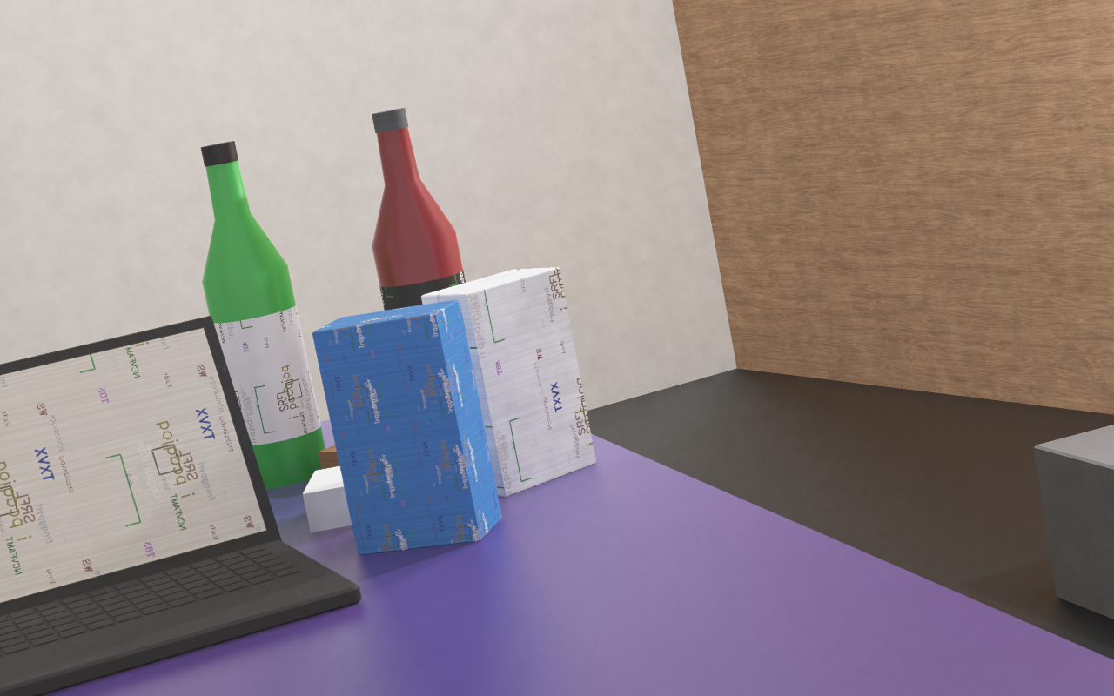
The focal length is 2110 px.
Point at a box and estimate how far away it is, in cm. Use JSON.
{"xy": [525, 375], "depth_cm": 164.4}
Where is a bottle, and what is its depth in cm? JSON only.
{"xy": [259, 330], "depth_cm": 181.7}
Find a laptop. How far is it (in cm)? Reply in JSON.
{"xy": [136, 513], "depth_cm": 155.4}
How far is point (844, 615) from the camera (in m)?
1.18
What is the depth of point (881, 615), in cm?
116.5
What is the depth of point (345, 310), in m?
5.52
